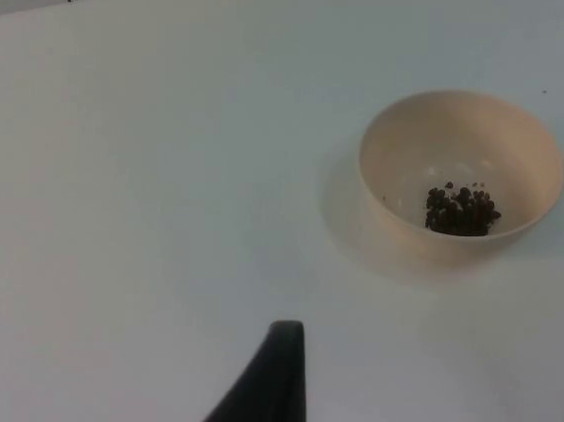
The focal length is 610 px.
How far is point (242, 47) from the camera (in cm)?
64.3
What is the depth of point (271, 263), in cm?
46.6
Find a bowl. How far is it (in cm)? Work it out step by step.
Location: (466, 138)
Opposite edges: (373, 212), (544, 126)
Span in pixels = √((544 - 373)² + (212 - 126)²) = 191 px
Actual span ≈ 14.3 cm
Distance = focal length × actual span / span in pixels = 610 × 14.3 / 191 = 45.7 cm
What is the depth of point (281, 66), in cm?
62.1
